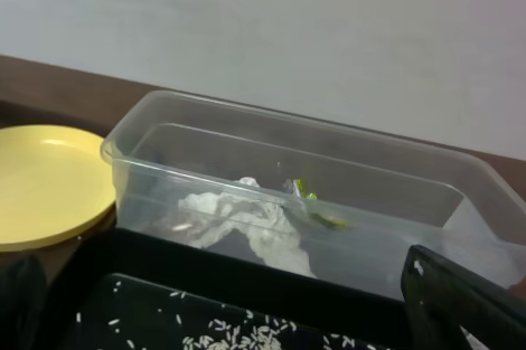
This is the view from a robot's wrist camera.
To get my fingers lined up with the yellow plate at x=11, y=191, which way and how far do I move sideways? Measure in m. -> 0.197 m left
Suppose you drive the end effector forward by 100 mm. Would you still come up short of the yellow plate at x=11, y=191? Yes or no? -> yes
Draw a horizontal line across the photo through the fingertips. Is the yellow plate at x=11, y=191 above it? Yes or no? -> yes
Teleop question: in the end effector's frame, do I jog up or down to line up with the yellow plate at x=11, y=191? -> down
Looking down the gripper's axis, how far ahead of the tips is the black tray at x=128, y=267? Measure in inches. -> around 5.7 in
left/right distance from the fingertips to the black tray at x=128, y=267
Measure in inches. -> 2.7 in left
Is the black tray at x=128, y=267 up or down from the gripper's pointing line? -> down
